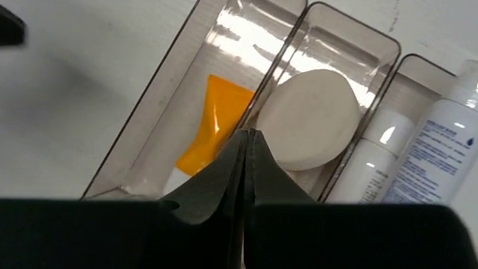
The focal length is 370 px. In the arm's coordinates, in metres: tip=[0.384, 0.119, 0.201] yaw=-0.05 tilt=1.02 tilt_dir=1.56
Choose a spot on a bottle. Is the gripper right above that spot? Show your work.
Bottle: at (450, 137)
Where the gripper would land: (272, 144)
Gap right in the picture ~ 0.120 m
Gap up in the picture ~ 0.004 m
Picture right, in the arm's axes = (cos(yaw), sin(yaw)) = (cos(-0.05), sin(-0.05)) = (0.999, -0.050)
Picture up, in the arm's axes = (-sin(yaw), cos(yaw)) = (0.050, 0.999)
Move = gap right * picture right + gap up * picture up = 0.120 * (0.999, -0.050) + 0.004 * (0.050, 0.999) = (0.120, -0.002) m
Target = tip + move = (0.384, 0.119) + (0.120, -0.002) = (0.504, 0.117) m
Distance to move = sqrt(0.120**2 + (-0.002)**2) = 0.120 m
Lined up (within 0.02 m)? 0.120 >= 0.02, so no
